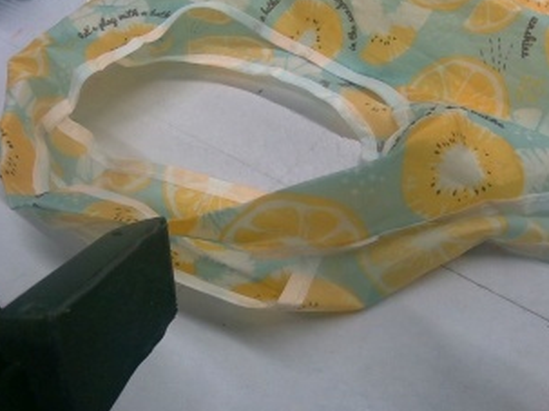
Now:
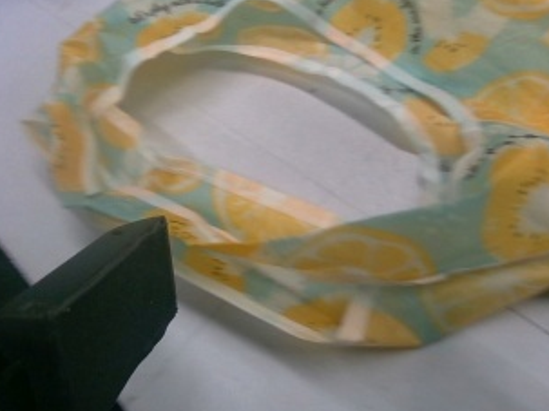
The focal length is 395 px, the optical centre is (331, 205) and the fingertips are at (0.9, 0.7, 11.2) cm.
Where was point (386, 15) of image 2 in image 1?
[324, 16]
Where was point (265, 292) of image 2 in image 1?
[217, 275]
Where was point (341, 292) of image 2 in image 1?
[287, 267]
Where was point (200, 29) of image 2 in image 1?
[147, 39]
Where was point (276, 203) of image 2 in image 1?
[223, 191]
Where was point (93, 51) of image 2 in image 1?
[42, 66]
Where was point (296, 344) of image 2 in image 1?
[247, 320]
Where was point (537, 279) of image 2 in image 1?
[463, 235]
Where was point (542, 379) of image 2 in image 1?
[477, 327]
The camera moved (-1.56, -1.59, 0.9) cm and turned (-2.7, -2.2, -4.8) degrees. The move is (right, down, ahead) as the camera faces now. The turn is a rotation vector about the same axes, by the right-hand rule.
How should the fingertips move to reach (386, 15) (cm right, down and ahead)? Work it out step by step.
Same point in image 1: (324, 16)
Lens distortion: small
Corrected for the turn = (324, 16) rotated by (2.7, 2.2, 4.8) degrees = (356, -7)
Parallax in x = 356 - 386 = -30 px
Pixels from centre = 356 - 331 = 25 px
Depth = (focal length * move right - pixels from centre * move ahead) / parallax = (395 * (-1.56) - 25 * 0.9) / (-30) = (-616.2 - 22.5) / (-30) = -638.7 / (-30) = 21.3 cm
Right of the camera = (x - centre x) * depth / focal length = (386 - 331) * 21.3 / 395 = 3.0 cm
Down from the camera = (y - centre y) * depth / focal length = (15 - 205) * 21.3 / 395 = -10.2 cm
Offset = (right, down, depth) - fingertips = (3.0, -10.2, 21.3) - (0.9, 0.7, 11.2) = (2.1, -10.9, 10.1) cm
Between the fingers? no
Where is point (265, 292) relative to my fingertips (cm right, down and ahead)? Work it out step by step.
Same point in image 1: (217, 275)
Lens distortion: small
Corrected for the turn = (217, 275) rotated by (2.7, 2.2, 4.8) degrees = (229, 246)
Parallax in y = 246 - 292 = -46 px
Pixels from centre = 246 - 205 = 41 px
Depth = (focal length * move down - pixels from centre * move ahead) / parallax = (395 * (-1.59) - 41 * 0.9) / (-46) = (-628.05 - 36.9) / (-46) = -664.95 / (-46) = 14.5 cm
Right of the camera = (x - centre x) * depth / focal length = (265 - 331) * 14.5 / 395 = -2.4 cm
Down from the camera = (y - centre y) * depth / focal length = (292 - 205) * 14.5 / 395 = 3.2 cm
Offset = (right, down, depth) - fingertips = (-2.4, 3.2, 14.5) - (0.9, 0.7, 11.2) = (-3.3, 2.5, 3.3) cm
Between the fingers? no
